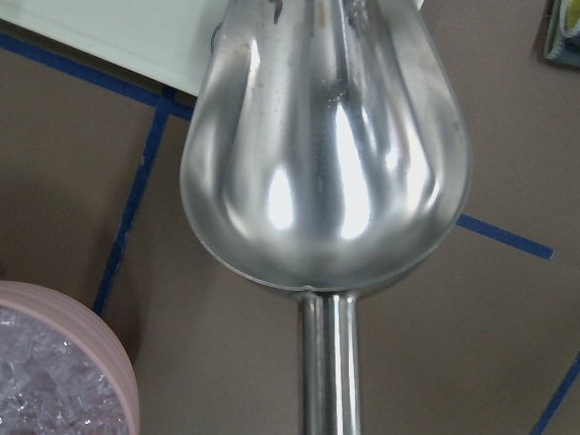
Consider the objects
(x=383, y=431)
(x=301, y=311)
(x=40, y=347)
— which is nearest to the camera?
(x=301, y=311)

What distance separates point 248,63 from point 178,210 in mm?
200

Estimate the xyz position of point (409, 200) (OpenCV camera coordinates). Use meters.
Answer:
(0.037, -0.005, 0.147)

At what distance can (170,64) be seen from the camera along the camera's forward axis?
32.8cm

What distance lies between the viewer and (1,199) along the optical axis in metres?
0.347

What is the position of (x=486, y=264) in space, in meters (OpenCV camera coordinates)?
(0.157, 0.037, 0.375)

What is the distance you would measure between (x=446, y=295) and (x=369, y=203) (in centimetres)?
26.5

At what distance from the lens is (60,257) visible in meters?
0.360

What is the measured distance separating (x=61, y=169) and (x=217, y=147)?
23.0 cm

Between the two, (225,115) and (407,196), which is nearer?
(407,196)

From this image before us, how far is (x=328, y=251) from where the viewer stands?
140 mm

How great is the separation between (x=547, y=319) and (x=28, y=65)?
17.46 inches

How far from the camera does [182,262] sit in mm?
364

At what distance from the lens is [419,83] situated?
6.47 inches

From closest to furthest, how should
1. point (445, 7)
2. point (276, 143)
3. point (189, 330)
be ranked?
point (276, 143), point (445, 7), point (189, 330)

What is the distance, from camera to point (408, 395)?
15.77 inches

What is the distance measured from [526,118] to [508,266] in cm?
11.6

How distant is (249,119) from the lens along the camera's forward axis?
0.540 ft

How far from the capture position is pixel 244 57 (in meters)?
0.177

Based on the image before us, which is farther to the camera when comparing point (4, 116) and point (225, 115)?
point (4, 116)

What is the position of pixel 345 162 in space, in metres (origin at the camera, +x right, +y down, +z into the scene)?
(0.018, -0.017, 0.150)

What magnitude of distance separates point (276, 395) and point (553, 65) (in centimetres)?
33.5

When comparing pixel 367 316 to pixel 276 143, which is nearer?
pixel 276 143
